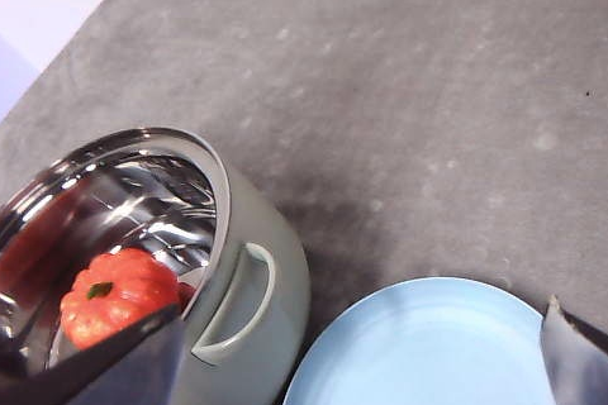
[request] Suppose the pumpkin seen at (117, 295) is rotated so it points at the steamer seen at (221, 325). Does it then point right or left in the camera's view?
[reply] right
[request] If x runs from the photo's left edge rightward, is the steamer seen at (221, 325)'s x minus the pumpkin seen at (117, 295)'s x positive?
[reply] yes
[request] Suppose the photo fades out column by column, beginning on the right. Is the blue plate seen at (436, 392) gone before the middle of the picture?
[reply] yes
